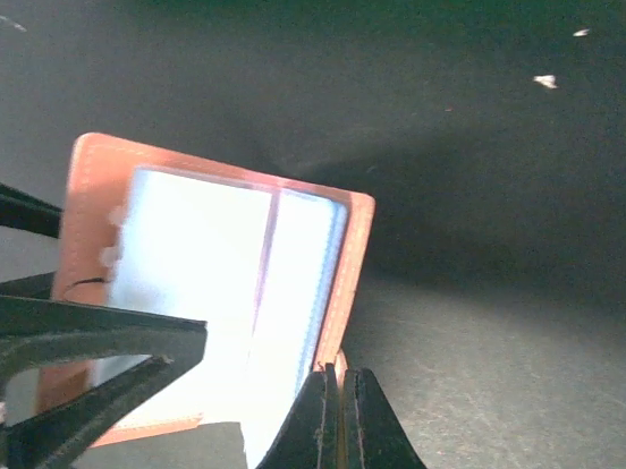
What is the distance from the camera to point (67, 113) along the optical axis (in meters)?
0.23

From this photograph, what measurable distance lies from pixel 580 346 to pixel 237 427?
0.14m

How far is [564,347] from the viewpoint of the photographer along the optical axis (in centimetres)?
14.5

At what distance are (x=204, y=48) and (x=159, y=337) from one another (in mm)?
131

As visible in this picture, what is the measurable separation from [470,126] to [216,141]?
106 millimetres

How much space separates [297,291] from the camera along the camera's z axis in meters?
0.15

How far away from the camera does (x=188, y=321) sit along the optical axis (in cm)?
14.3

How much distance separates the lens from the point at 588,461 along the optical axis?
143mm

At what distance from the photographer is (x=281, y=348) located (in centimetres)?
15.8

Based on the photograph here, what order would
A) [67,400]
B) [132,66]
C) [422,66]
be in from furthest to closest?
1. [132,66]
2. [422,66]
3. [67,400]

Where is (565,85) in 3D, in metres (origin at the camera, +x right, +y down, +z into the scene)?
(0.084, -0.050, 0.145)

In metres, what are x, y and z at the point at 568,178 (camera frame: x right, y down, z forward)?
(0.085, -0.019, 0.145)

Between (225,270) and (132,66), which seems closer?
(225,270)

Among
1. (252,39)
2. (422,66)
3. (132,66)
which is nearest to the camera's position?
(422,66)

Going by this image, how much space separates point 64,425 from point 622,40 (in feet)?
0.68

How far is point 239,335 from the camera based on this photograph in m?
0.17

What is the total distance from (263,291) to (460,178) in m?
0.08

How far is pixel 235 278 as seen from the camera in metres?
0.16

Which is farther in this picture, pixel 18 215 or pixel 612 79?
pixel 18 215

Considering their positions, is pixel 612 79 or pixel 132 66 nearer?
pixel 612 79

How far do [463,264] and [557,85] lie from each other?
68 millimetres

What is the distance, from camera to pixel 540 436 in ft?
0.49

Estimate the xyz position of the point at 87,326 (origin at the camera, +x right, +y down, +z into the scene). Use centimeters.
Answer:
(-5.7, 2.4, 11.4)
